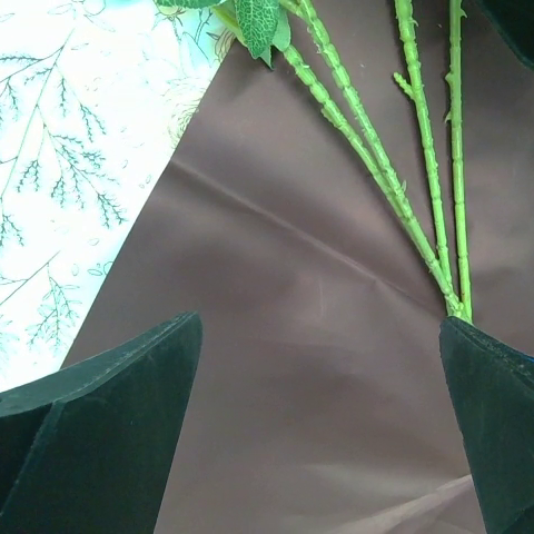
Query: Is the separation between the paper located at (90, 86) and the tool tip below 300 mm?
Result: Yep.
